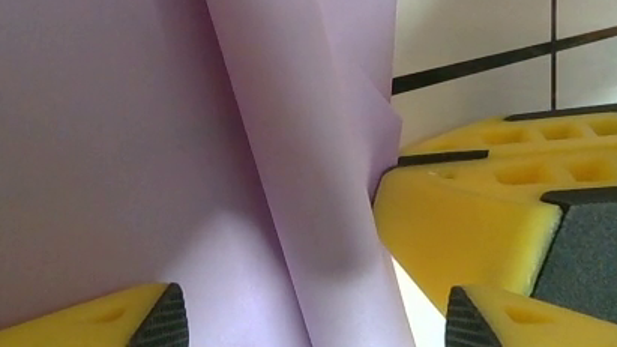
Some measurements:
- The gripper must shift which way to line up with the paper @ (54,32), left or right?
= left
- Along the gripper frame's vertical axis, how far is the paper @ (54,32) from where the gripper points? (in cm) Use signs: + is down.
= -4.3
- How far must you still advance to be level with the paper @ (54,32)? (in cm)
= 0.9
